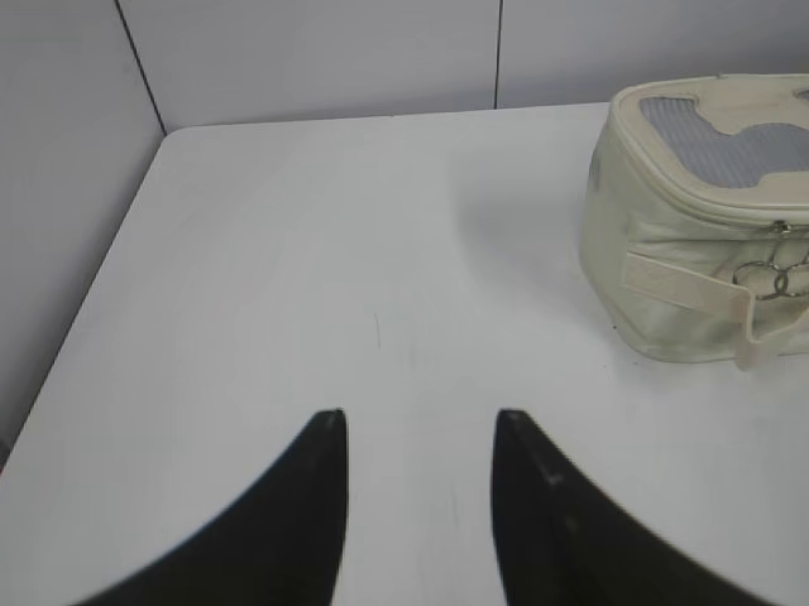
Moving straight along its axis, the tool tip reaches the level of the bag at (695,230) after 25 centimeters.
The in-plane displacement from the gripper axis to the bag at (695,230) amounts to 17 centimeters right and 3 centimeters down.
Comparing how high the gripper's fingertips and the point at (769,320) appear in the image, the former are lower.
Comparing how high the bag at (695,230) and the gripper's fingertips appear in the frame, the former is higher.
